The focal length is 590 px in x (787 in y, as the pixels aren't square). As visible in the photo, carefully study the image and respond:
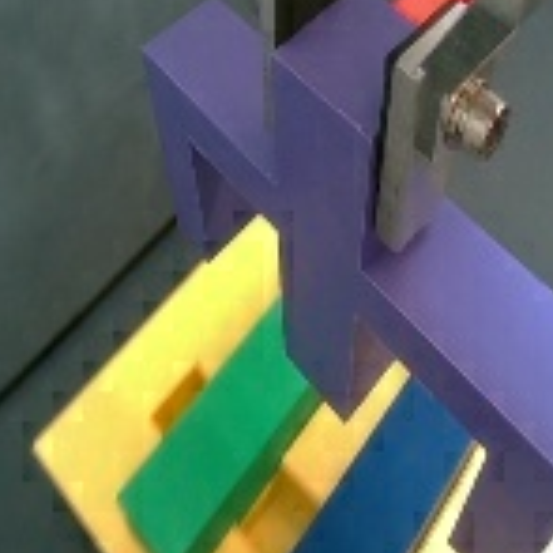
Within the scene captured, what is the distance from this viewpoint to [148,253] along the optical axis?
424 mm

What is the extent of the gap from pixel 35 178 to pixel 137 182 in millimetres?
65

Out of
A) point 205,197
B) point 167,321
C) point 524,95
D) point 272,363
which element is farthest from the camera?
point 524,95

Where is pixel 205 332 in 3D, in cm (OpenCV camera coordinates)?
(-3.9, 2.3, 32.8)

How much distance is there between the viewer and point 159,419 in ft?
1.03

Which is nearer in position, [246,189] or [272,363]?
[246,189]

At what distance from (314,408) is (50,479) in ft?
0.54

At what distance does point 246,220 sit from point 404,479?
10.9 centimetres

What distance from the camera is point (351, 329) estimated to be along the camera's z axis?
16.6 cm

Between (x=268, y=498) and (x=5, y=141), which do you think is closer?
(x=268, y=498)

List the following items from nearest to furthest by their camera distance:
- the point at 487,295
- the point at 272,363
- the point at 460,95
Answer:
the point at 460,95 < the point at 487,295 < the point at 272,363

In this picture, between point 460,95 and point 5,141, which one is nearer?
point 460,95

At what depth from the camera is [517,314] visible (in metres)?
0.14

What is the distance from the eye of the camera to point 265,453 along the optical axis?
0.27m

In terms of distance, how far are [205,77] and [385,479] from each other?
5.93 inches

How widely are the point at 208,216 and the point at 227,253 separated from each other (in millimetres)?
126

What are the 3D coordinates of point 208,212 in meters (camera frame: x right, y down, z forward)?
(-0.025, -0.018, 0.224)

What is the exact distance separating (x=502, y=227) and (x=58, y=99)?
31.2 centimetres

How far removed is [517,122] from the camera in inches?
18.42

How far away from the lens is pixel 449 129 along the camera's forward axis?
0.11 metres

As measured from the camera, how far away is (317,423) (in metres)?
0.30

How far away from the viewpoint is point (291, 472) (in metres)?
0.29

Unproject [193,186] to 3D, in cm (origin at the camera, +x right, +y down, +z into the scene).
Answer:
(-2.9, -2.4, 21.2)
